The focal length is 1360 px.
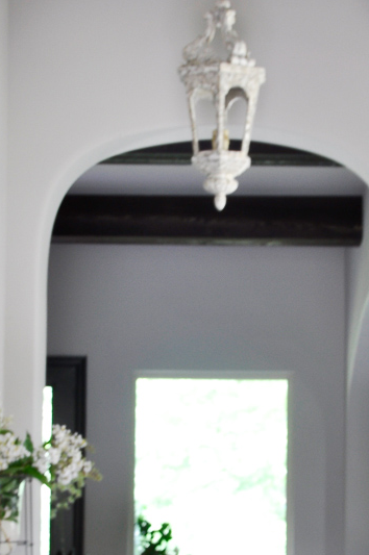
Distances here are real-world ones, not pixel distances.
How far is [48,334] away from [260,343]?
1630 millimetres

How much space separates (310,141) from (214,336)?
442 centimetres

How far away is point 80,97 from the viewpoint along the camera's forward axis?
6.17 meters

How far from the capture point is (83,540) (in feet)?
33.2

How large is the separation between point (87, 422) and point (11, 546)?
17.0 feet

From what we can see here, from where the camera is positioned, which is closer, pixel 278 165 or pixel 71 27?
pixel 71 27

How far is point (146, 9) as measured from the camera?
6.16 metres

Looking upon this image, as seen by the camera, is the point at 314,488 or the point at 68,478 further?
the point at 314,488

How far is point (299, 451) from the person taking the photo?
33.7 feet

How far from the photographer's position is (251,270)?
1053 centimetres

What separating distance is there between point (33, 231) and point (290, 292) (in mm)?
4634

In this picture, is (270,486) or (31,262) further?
(270,486)

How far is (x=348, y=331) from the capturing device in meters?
10.1

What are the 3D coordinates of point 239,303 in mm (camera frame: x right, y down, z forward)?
(423, 202, 10497)

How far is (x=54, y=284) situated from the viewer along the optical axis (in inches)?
415

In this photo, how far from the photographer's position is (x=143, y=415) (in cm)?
1048

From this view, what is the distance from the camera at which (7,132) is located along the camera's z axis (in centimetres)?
618

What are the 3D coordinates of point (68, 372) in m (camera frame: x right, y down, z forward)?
(-0.89, 0.73, 10.45)

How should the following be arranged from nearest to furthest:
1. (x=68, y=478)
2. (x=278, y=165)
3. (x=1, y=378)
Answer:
(x=68, y=478) < (x=1, y=378) < (x=278, y=165)

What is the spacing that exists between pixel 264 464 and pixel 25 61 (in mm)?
5067

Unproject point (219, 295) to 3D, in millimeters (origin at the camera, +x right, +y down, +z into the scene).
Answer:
(270, 138, 10507)

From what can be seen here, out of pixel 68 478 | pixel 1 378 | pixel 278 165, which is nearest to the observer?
pixel 68 478

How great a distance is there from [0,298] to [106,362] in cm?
449
